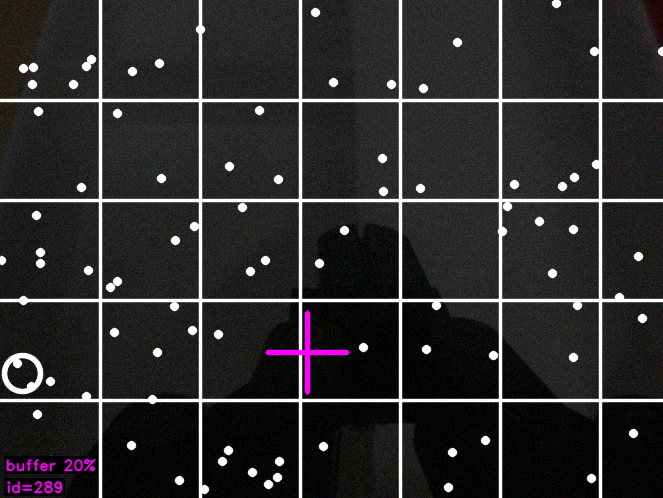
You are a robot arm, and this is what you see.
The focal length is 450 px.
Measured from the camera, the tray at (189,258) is sixteen centimetres away.
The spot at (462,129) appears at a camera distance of eighteen centimetres.
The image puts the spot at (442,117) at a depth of eighteen centimetres.
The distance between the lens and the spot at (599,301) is seventeen centimetres.
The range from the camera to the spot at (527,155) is eighteen centimetres.
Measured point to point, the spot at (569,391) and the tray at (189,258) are fifteen centimetres apart.
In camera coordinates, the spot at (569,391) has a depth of seventeen centimetres.
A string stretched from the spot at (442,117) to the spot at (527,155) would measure four centimetres.
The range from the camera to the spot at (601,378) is seventeen centimetres.
